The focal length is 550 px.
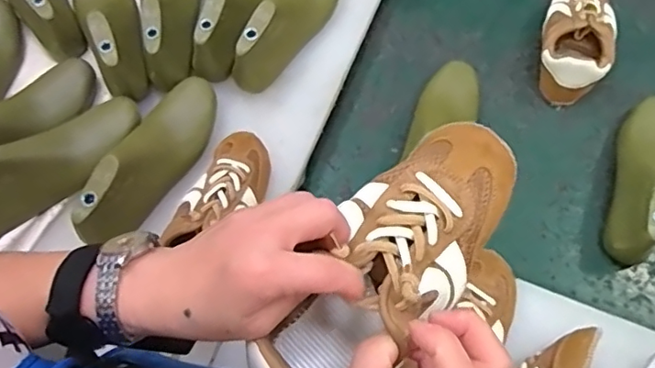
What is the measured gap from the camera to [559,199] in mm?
692

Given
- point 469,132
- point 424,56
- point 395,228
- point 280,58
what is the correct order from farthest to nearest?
1. point 424,56
2. point 280,58
3. point 469,132
4. point 395,228

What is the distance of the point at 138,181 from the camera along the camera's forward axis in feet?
1.973

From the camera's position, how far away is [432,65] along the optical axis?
0.775 m

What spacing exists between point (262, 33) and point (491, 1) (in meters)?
0.379

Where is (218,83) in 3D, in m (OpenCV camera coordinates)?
(-0.140, -0.130, 0.697)

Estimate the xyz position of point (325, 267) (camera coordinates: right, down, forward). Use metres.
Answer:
(-0.001, 0.044, 0.288)

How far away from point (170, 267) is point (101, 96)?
0.453m

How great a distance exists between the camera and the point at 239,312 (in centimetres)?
28.3

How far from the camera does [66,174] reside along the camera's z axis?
1.991 ft

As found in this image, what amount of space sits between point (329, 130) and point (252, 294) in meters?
0.471

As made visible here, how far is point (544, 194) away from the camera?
0.694 metres

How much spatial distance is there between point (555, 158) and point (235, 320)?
22.04 inches

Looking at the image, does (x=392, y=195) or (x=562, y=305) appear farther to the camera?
(x=562, y=305)

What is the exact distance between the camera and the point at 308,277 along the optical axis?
283mm

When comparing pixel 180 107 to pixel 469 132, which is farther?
pixel 180 107

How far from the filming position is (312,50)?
2.319 ft

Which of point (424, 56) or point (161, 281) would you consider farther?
point (424, 56)

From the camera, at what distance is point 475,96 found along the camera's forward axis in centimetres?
72.3

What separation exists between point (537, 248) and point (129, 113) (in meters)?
0.528

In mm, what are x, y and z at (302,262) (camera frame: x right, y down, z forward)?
(-13, 41, 284)

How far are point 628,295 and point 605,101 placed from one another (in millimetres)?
265

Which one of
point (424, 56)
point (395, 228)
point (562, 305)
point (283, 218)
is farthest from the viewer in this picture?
point (424, 56)
